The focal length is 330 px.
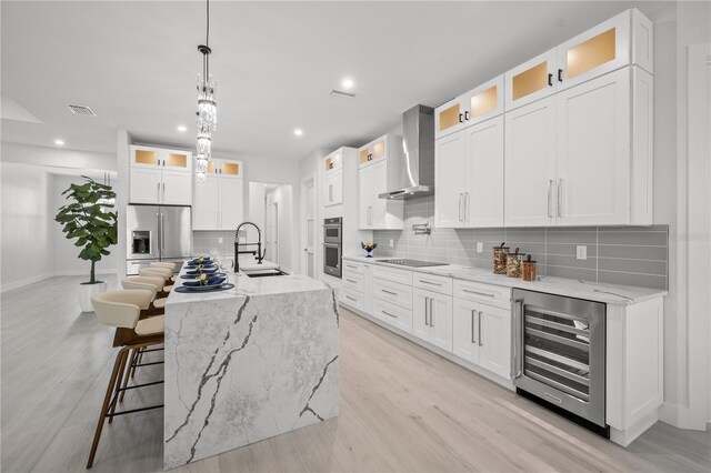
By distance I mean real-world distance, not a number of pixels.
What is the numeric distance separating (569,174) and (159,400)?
11.3 ft

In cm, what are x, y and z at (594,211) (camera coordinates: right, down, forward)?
(166, -17, 227)

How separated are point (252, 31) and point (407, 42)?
126cm

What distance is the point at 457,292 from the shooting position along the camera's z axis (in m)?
3.04

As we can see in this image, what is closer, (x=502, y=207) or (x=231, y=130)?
(x=502, y=207)

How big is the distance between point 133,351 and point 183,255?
3439 mm

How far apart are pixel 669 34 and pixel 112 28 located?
4061 mm

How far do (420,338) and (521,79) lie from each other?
104 inches

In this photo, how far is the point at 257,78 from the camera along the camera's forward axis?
3387 mm

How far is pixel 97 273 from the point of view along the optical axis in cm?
955

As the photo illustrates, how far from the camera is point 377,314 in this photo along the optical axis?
4.34 m

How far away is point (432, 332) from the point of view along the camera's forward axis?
334 cm

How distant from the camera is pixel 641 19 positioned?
2127 mm

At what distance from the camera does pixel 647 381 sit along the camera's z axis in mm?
2057

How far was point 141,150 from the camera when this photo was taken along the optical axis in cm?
541

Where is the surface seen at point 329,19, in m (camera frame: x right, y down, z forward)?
(-0.20, -1.64, 2.47)

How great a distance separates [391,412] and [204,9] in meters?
3.15

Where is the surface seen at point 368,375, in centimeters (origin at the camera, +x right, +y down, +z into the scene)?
(11, 122, 288)

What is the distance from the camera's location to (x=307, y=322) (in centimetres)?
210

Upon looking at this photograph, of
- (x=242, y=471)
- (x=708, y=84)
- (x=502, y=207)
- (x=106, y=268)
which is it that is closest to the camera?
(x=242, y=471)

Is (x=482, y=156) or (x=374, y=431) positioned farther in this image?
(x=482, y=156)

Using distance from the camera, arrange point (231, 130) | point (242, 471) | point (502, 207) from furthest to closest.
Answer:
point (231, 130) > point (502, 207) > point (242, 471)

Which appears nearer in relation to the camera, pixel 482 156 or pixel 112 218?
pixel 482 156
